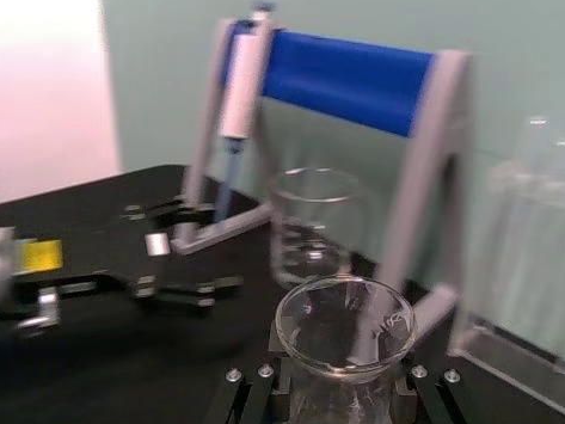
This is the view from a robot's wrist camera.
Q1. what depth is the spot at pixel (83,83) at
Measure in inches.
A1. 38.0 inches

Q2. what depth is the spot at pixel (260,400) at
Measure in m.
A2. 0.130 meters

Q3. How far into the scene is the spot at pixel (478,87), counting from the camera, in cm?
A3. 41.7 centimeters

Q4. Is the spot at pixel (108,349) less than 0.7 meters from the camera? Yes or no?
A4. yes

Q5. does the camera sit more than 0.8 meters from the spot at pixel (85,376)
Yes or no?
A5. no

